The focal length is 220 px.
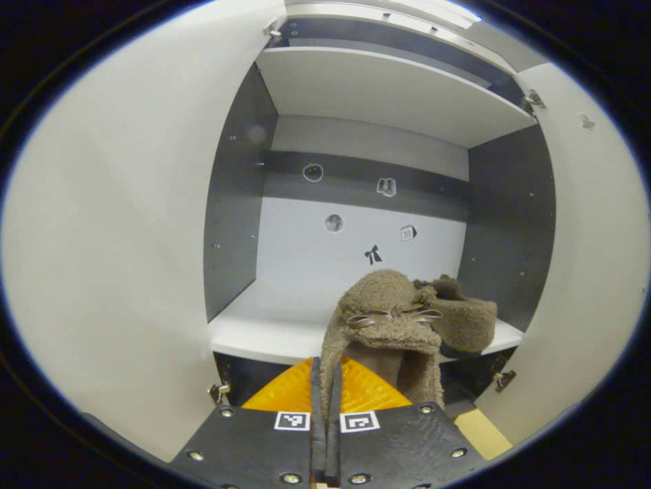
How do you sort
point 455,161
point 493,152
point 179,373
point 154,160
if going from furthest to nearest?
point 455,161 > point 493,152 > point 179,373 > point 154,160

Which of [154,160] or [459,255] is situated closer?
[154,160]

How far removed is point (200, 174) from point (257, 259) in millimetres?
343

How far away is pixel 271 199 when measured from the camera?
47.3 cm

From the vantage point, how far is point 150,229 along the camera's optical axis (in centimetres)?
11.0

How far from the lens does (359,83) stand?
11.52 inches

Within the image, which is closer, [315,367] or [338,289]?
[315,367]

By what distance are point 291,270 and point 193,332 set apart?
1.077ft

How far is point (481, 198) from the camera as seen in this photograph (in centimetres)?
44.3

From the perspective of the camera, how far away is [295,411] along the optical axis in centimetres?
7.0

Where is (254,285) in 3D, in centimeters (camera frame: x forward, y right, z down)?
(44.1, -15.1, 9.8)

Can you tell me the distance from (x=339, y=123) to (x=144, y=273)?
525 millimetres

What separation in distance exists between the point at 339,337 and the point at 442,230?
0.481 m

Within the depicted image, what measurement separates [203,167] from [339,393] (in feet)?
0.716

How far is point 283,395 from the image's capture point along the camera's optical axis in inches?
3.22

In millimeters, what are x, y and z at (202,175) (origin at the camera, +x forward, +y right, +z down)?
(168, -112, -72)

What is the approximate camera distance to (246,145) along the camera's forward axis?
28.3 centimetres

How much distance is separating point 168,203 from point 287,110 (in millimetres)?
452

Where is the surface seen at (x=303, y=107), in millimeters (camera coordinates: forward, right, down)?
(416, -48, -362)

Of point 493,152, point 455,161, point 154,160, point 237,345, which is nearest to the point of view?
point 154,160

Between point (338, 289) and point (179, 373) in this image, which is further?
point (338, 289)

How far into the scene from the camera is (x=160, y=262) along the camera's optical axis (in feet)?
0.409

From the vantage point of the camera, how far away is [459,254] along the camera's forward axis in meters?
0.507
